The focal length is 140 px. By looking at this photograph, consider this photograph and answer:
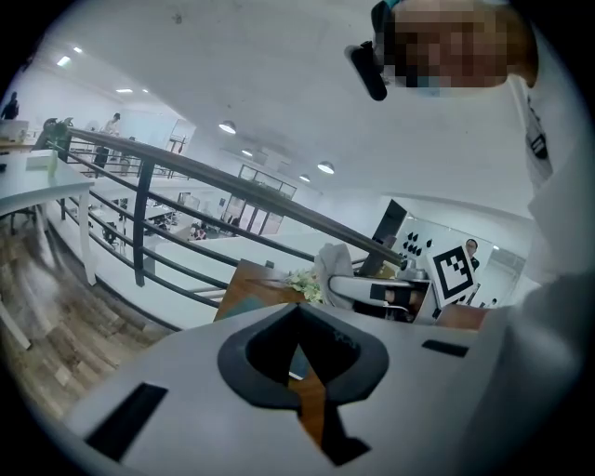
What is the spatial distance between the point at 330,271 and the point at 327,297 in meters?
0.04

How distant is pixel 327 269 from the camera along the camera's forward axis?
0.638ft

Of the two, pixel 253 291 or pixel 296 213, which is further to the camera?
pixel 296 213

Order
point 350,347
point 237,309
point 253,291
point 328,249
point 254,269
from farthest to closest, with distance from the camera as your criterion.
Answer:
1. point 254,269
2. point 253,291
3. point 237,309
4. point 328,249
5. point 350,347

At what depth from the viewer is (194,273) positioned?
68.3 centimetres

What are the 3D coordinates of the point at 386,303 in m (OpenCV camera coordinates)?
(0.108, 0.082, 0.144)

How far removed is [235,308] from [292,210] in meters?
0.45

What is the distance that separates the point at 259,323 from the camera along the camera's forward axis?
0.07 meters

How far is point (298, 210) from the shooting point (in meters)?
0.64

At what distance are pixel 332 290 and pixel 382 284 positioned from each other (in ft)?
0.22

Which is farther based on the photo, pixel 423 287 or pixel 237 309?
pixel 237 309

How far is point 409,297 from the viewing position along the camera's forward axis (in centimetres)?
13.3

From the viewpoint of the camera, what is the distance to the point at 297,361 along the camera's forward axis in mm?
231

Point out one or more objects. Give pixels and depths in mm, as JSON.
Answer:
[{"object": "cloth", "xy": [331, 267], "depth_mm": 195}, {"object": "notebook", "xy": [246, 306], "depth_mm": 334}]

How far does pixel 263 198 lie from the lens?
0.59 metres

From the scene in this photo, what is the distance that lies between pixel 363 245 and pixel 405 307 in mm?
673

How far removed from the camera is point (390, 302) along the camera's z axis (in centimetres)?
14.3

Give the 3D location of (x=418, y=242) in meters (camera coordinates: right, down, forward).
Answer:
(3.587, 0.193, 3.398)
